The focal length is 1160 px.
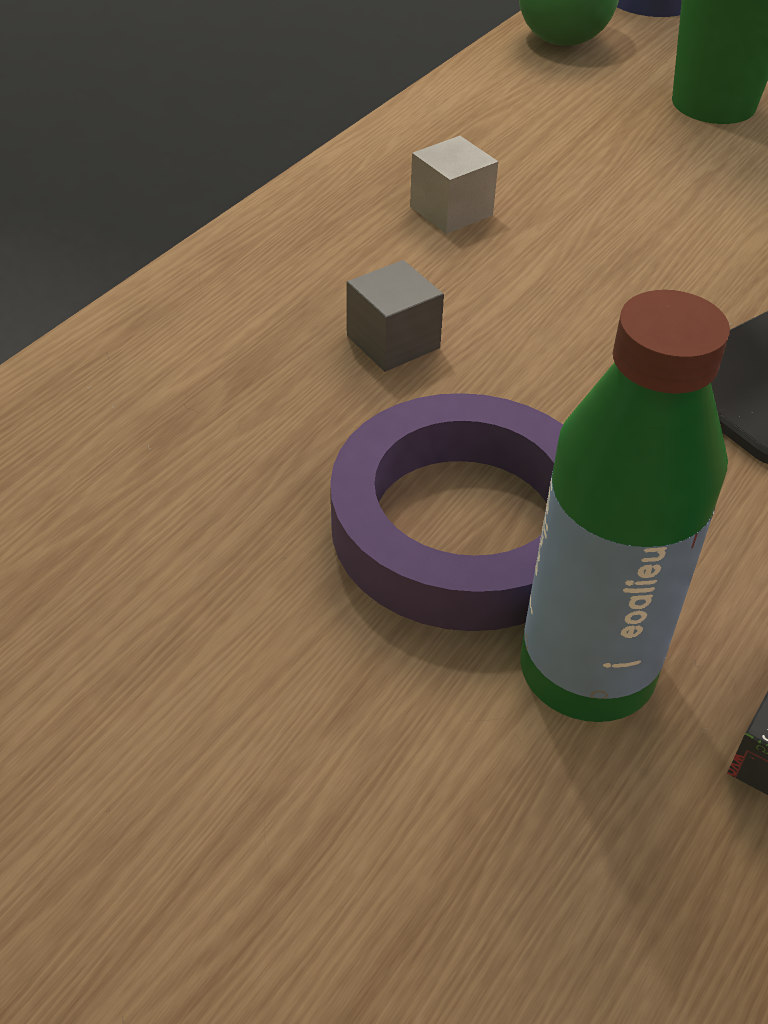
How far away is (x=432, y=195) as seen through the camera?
62.7cm

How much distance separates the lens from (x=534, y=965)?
358mm

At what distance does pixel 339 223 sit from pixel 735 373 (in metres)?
0.231

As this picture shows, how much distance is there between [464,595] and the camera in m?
0.431

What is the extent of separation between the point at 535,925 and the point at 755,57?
540mm

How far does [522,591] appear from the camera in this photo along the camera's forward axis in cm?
43.4

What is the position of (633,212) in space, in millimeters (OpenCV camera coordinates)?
(140, -168, 651)

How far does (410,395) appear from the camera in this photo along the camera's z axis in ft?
1.772

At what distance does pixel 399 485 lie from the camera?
50.0 centimetres

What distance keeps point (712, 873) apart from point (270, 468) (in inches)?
9.58

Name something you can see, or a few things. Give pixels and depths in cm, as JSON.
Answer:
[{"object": "block", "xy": [394, 315], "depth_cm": 53.0}]

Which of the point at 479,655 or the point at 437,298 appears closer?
the point at 479,655

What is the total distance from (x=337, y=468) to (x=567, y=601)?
0.130 meters

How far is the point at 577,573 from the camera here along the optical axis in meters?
0.369

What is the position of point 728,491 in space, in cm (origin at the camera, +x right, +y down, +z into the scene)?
(14.9, -0.9, 50.1)

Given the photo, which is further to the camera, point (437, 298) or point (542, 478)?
point (437, 298)

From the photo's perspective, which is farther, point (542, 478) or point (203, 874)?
point (542, 478)

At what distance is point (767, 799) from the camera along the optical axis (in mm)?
399
